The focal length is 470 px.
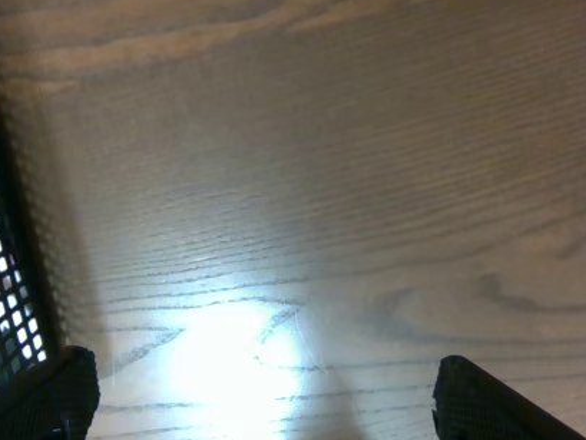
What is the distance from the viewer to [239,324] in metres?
0.331

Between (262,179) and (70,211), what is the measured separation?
0.136 metres

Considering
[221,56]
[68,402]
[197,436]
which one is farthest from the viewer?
[197,436]

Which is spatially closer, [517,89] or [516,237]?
[517,89]

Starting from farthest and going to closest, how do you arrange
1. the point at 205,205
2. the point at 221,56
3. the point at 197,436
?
the point at 197,436, the point at 205,205, the point at 221,56

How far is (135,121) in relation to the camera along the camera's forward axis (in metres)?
0.300

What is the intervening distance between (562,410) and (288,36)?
12.66 inches

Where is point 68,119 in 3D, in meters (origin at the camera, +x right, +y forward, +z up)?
(-0.150, 0.300, 0.067)

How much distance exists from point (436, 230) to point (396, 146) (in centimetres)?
6.2

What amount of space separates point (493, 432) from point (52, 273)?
1.059 feet

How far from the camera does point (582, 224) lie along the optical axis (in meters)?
0.314

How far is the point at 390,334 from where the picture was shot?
33.2cm

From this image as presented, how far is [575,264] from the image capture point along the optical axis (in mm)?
320

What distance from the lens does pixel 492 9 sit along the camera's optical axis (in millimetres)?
286

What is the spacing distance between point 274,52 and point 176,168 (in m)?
0.098

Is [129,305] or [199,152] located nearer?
[199,152]

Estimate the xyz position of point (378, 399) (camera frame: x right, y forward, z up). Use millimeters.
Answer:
(62, 343, -130)

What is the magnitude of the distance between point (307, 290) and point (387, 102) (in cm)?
13.5

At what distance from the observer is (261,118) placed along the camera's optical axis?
11.81 inches

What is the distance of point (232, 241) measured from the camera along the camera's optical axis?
12.51 inches

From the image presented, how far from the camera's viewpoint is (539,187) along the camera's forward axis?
309 mm

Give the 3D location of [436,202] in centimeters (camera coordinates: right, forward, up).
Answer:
(9.3, 31.2, 1.1)

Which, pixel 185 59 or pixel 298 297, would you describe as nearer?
pixel 185 59
